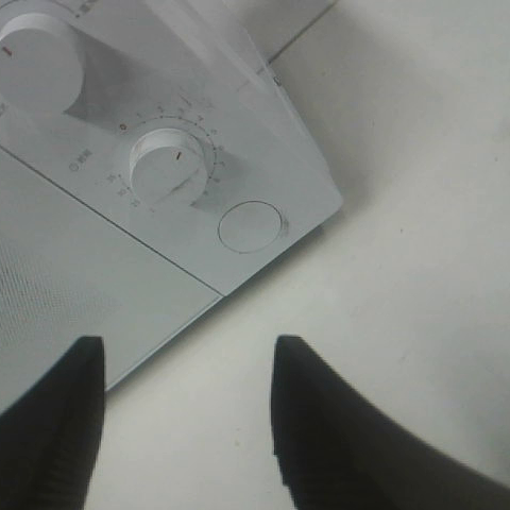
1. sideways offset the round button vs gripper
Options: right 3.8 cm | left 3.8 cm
right 3.8 cm
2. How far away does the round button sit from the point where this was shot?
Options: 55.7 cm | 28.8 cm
28.8 cm
